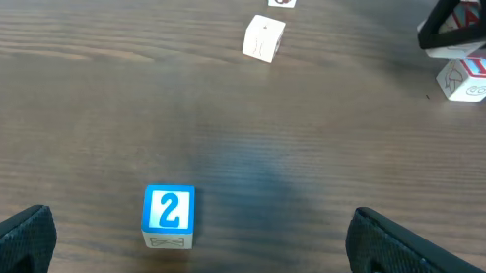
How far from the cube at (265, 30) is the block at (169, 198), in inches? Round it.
7 in
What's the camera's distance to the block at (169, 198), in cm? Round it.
19 cm
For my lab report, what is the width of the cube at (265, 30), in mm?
33 mm
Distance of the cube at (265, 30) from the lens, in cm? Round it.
30 cm
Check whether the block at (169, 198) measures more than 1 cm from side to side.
yes
